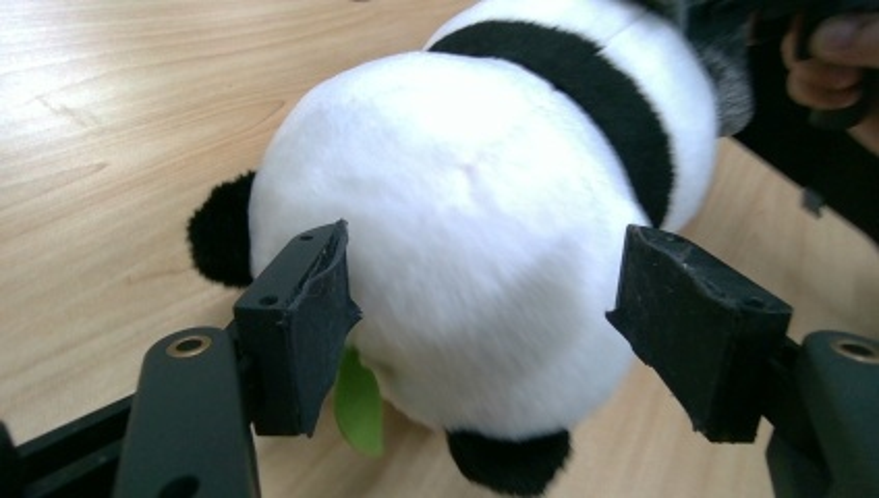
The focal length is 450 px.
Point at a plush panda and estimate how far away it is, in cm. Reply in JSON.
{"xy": [467, 227], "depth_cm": 12.3}
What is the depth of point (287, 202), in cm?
13.7
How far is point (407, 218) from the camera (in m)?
0.124
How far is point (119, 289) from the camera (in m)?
0.166
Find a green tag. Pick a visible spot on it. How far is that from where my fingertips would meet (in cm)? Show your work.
Where the fingertips would meet: pixel (479, 257), depth ≈ 11.2 cm
Green tag: pixel (359, 401), depth ≈ 12.8 cm
Ahead = object depth − fingertip depth = 12.8 − 11.2 = 1.6 cm
Right of the fingertips ≈ -3.3 cm
Down from the fingertips ≈ 4.1 cm
Total distance = √(ahead² + right² + down²) = √(1.6² + (-3.3)² + 4.1²) = 5.5 cm
